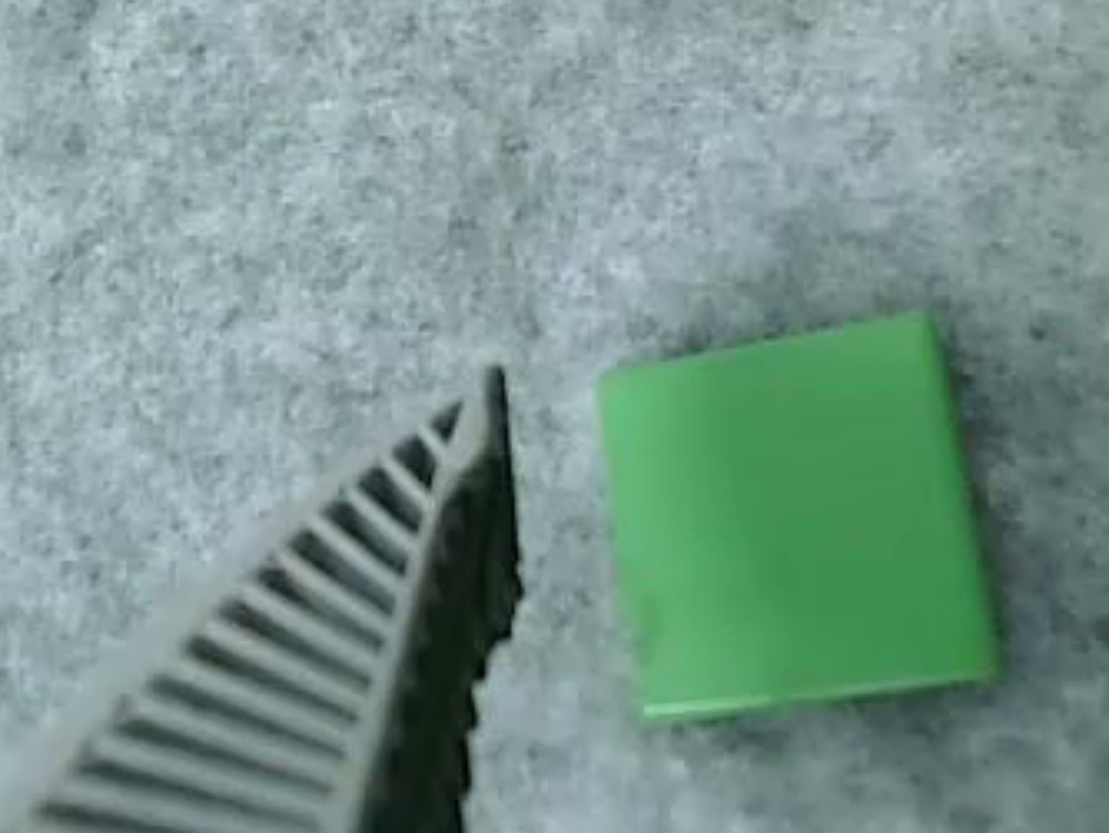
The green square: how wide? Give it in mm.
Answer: About 36 mm
